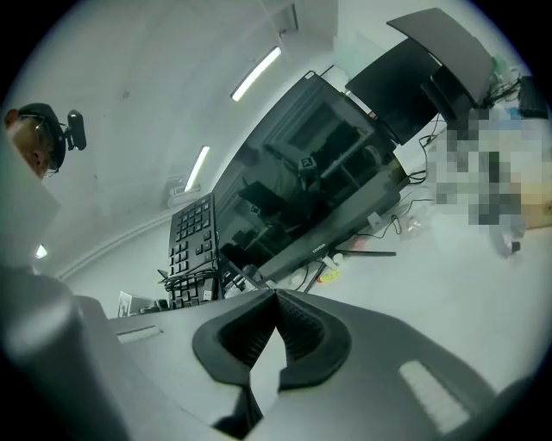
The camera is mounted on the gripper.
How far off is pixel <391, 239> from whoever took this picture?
29.2 centimeters
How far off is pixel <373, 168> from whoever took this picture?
25.4 centimeters
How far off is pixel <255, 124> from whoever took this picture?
241.0 centimeters
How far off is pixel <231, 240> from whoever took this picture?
44.6 centimeters
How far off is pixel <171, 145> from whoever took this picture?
187.2 centimeters
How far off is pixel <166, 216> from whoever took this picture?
257.9 centimeters
